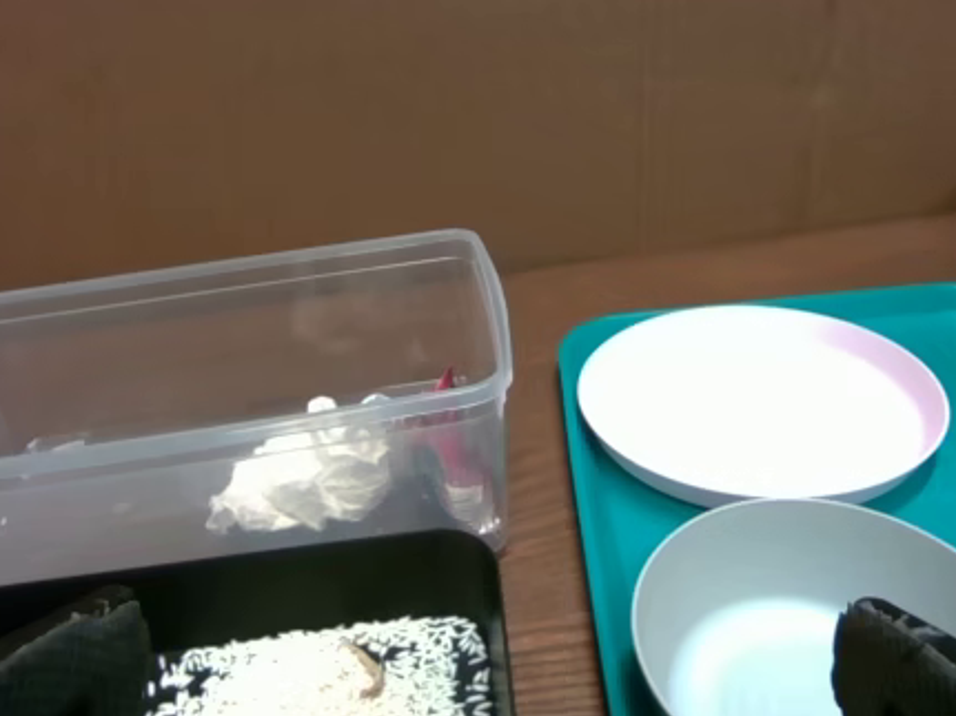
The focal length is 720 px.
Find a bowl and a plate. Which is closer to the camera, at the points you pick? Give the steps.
Bowl: pixel (750, 581), depth ≈ 27.1 cm
Plate: pixel (755, 402), depth ≈ 40.2 cm
Depths: 27.1 < 40.2
Closer: bowl
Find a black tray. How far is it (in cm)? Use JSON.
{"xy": [249, 595], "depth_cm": 28.8}
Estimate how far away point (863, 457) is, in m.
0.35
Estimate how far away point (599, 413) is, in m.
0.39
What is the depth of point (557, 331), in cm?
50.9
